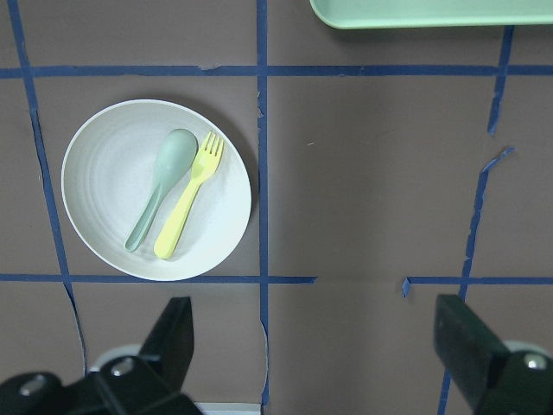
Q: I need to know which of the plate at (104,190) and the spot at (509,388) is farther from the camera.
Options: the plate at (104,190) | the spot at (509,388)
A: the plate at (104,190)
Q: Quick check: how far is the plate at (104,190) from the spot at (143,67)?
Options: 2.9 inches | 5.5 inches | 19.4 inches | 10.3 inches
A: 5.5 inches
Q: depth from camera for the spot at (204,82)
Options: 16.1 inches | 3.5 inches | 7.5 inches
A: 16.1 inches
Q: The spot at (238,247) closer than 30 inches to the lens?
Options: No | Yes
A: Yes
